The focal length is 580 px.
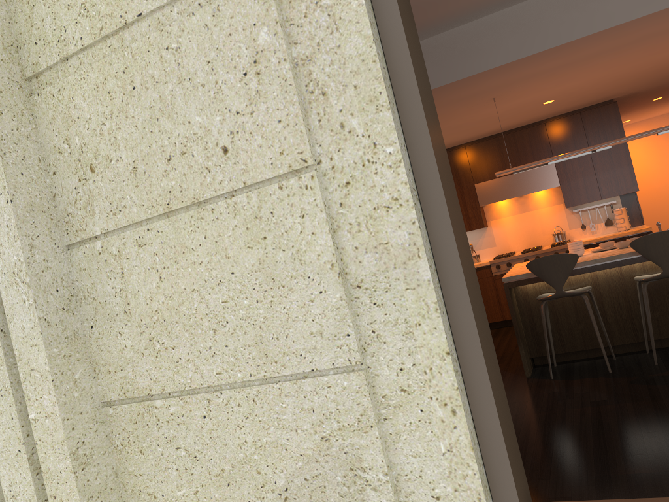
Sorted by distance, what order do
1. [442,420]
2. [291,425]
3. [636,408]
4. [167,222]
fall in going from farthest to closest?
[636,408]
[167,222]
[291,425]
[442,420]

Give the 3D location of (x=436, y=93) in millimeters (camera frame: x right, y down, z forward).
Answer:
(859, -1334, 4898)

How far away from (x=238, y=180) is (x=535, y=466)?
8.67ft

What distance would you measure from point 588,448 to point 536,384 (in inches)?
59.8

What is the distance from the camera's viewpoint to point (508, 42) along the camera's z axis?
14.7 feet

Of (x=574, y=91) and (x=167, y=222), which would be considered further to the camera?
(x=574, y=91)

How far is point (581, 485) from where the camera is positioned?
9.72 feet

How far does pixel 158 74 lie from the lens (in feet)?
5.58

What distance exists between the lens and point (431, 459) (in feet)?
4.83

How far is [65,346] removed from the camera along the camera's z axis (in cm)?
185

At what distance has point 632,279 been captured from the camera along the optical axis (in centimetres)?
504

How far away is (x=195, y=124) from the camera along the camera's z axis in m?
1.66

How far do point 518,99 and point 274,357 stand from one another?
5.20 metres

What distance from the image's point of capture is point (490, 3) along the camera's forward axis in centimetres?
430

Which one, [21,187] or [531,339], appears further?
[531,339]

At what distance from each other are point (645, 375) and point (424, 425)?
3715 millimetres

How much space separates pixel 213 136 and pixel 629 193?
295 inches

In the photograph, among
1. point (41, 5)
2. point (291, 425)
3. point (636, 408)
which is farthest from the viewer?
point (636, 408)

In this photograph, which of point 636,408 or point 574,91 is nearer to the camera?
point 636,408

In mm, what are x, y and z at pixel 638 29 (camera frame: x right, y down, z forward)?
(2323, -1694, 4425)

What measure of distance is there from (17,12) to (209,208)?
1.01 metres

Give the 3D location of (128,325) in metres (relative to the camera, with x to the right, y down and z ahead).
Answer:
(-0.66, 0.24, 1.84)

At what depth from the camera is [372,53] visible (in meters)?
1.45
